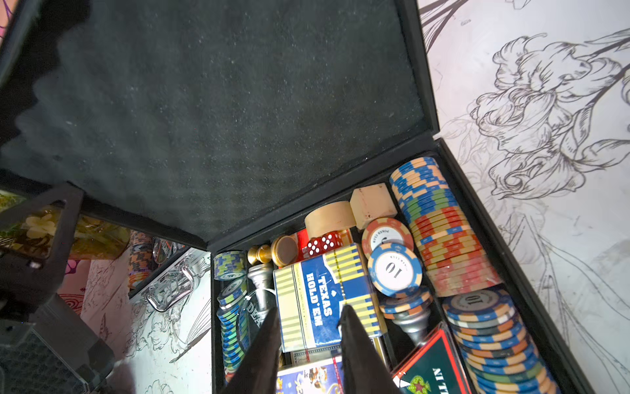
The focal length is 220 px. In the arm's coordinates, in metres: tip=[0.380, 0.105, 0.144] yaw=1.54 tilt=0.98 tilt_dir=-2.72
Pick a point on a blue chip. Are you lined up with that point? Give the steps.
Blue chip: at (393, 270)
Where the gripper would land if it went straight down: (376, 306)
Error right in the image ≈ 0.014 m
Error up in the image ≈ 0.024 m
Image right, in the arm's axes = (cos(yaw), sin(yaw)) = (cos(1.54), sin(1.54)) = (0.031, 1.000)
Image up, in the arm's axes = (-sin(yaw), cos(yaw)) = (-1.000, 0.031)
Move = error right × image right + error up × image up = 0.014 × (0.031, 1.000) + 0.024 × (-1.000, 0.031) = (-0.024, 0.015) m
Target = tip + move = (0.380, 0.105) + (-0.024, 0.015) = (0.356, 0.120) m
Length of the move = √((-0.024)² + 0.015²) = 0.028 m
Lined up (within 0.02 m)? 0.028 ≥ 0.02, so no
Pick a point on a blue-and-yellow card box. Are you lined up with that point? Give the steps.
Blue-and-yellow card box: at (321, 299)
Where the gripper would land if it went straight down: (376, 306)
Error right in the image ≈ -0.047 m
Error up in the image ≈ 0.004 m
Image right, in the arm's axes = (cos(yaw), sin(yaw)) = (cos(1.54), sin(1.54)) = (0.031, 1.000)
Image up, in the arm's axes = (-sin(yaw), cos(yaw)) = (-1.000, 0.031)
Move = error right × image right + error up × image up = -0.047 × (0.031, 1.000) + 0.004 × (-1.000, 0.031) = (-0.005, -0.047) m
Target = tip + move = (0.380, 0.105) + (-0.005, -0.047) = (0.375, 0.058) m
Length of the move = √((-0.005)² + (-0.047)²) = 0.047 m
Lined up (within 0.02 m)? 0.047 ≥ 0.02, so no
